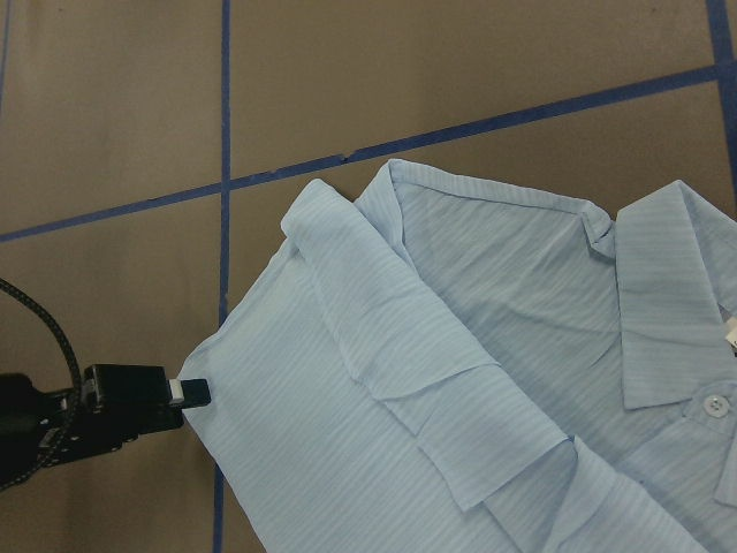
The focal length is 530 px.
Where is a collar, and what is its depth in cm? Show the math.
Pixel: (674, 241)
Edge pixels: (673, 183), (685, 399)
Apparent size = √((685 − 673)² + (399 − 183)²) = 216 px
Actual size ≈ 12.4 cm
Distance from the camera = focal length × actual size / apparent size = 530 × 12.4 / 216 = 30.4 cm
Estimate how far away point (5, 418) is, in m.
0.313
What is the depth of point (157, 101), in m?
0.554
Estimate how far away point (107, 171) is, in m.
0.575
